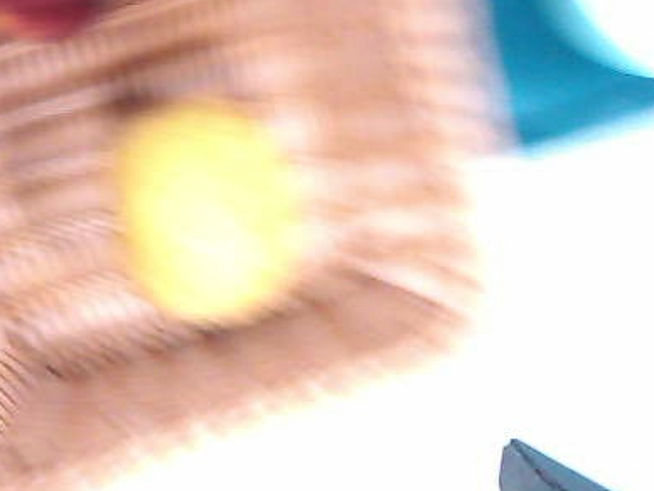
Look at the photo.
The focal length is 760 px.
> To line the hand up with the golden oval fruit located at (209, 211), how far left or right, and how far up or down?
Left by 0 cm / up by 1 cm.
